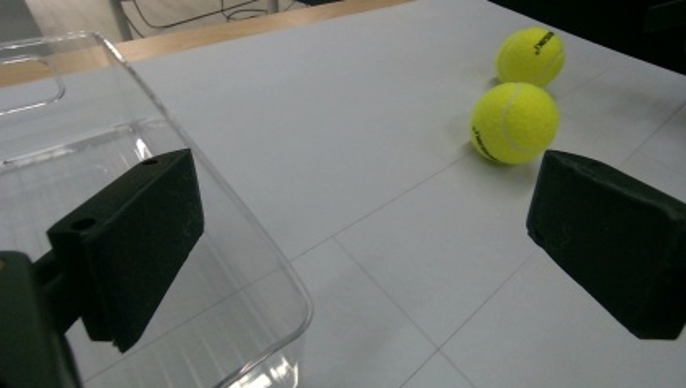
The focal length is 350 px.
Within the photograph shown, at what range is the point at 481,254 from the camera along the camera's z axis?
0.23 meters

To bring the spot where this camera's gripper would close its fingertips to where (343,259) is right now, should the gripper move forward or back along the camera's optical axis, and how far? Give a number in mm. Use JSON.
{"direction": "forward", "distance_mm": 109}

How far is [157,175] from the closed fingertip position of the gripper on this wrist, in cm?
5.5

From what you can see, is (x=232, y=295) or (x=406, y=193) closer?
(x=232, y=295)

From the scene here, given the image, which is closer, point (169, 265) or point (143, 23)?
point (169, 265)

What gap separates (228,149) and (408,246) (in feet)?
0.51

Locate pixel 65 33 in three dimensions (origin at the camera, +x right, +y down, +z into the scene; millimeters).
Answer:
(-1405, -817, 1765)

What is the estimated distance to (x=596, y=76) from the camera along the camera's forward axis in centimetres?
45.0

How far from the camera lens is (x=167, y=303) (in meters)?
0.18

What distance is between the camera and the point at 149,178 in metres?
0.07

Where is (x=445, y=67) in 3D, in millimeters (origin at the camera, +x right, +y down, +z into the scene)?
(124, -153, 422)

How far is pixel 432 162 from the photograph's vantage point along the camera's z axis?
29.3 centimetres

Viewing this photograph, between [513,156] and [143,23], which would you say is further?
[143,23]

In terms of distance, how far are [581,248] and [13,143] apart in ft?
1.11

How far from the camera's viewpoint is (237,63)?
0.37m

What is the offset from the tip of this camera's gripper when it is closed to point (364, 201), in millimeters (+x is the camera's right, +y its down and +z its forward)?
(11, 10, 146)

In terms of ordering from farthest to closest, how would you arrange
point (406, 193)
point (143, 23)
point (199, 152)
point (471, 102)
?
point (143, 23)
point (471, 102)
point (406, 193)
point (199, 152)

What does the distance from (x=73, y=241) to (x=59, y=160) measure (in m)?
0.25

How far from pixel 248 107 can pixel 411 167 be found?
156mm

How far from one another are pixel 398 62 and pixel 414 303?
1.014 ft

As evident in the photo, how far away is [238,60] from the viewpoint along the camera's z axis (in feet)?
1.24

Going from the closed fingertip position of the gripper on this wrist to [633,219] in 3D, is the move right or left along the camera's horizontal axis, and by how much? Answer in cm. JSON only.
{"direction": "right", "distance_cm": 4.7}

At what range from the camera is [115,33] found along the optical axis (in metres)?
1.82

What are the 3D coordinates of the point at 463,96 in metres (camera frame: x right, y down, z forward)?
(0.130, -0.106, 0.377)

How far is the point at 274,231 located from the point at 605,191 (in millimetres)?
186

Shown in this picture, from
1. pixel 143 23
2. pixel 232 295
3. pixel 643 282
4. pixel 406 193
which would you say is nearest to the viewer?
pixel 643 282

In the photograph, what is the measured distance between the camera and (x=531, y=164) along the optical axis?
307mm
